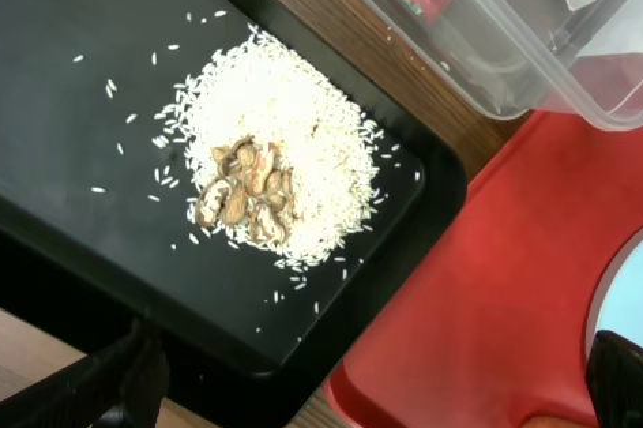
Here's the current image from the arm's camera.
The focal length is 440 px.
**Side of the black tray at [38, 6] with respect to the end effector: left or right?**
Left

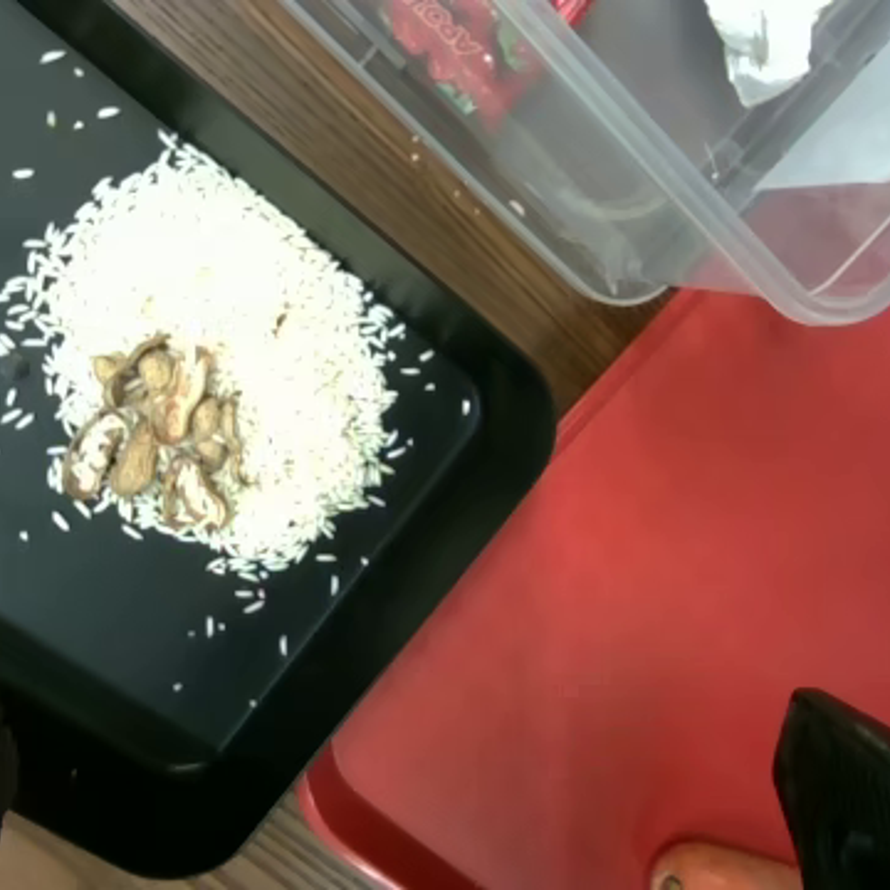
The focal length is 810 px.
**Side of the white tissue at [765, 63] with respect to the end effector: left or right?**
Right

